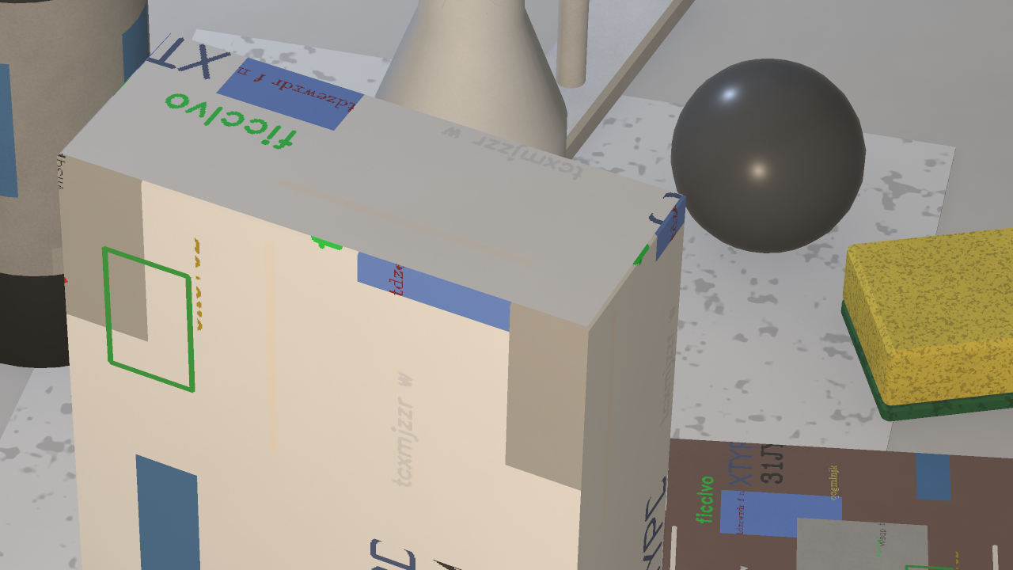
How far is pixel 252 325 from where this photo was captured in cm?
110.4

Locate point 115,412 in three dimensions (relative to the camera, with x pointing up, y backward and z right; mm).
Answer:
(-36, -1151, -110)

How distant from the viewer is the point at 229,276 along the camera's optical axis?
3.599ft

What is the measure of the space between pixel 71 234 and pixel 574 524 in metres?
0.16

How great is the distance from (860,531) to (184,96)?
272mm

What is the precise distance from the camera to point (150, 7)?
1510 millimetres

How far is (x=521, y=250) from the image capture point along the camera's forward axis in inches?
42.21

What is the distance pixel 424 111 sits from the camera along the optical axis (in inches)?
47.72

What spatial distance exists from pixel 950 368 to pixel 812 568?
11.8 cm

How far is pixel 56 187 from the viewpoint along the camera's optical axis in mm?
1304

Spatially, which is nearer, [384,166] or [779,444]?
[384,166]

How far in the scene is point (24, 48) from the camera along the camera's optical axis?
1.27m

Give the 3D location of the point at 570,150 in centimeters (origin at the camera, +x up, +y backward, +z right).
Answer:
(4.8, -143.8, 2.3)

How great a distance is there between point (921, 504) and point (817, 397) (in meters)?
0.10

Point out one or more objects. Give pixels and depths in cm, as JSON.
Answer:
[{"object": "ball", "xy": [768, 155], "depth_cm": 136.2}]

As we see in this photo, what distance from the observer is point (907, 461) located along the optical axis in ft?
4.20

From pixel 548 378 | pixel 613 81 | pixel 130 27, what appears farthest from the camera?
pixel 613 81

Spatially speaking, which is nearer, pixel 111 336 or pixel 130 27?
pixel 111 336
